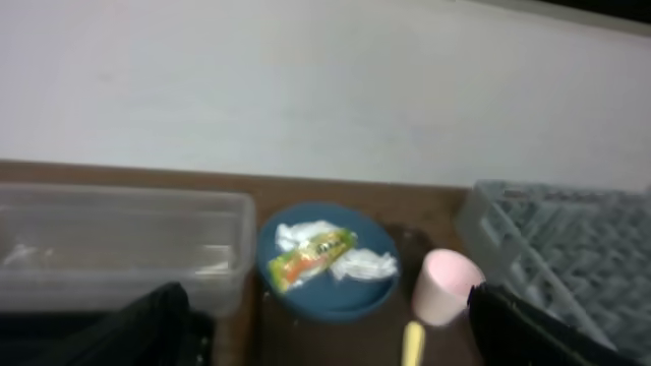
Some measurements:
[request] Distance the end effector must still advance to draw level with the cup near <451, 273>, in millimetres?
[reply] Roughly 278 millimetres.
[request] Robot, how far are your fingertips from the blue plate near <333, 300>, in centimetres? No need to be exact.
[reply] Roughly 38 centimetres.
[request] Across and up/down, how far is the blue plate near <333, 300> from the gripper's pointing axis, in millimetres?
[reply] Right by 7 millimetres / down by 272 millimetres.
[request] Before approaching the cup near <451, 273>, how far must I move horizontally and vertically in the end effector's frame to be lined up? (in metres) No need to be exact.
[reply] Right by 0.17 metres / down by 0.24 metres.
